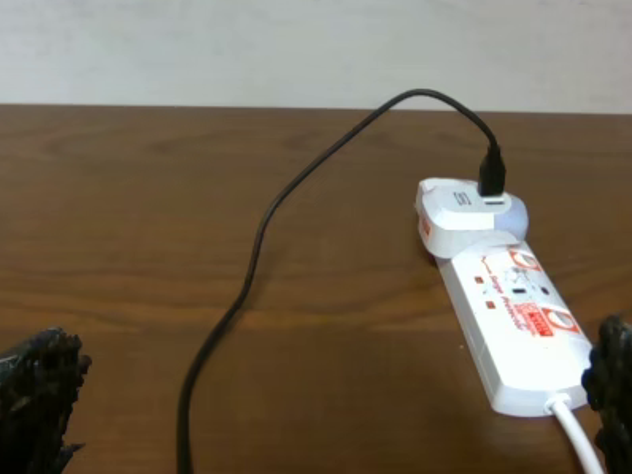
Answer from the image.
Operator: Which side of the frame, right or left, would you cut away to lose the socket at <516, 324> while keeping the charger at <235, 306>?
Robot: right
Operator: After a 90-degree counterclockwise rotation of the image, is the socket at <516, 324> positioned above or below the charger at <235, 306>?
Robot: above
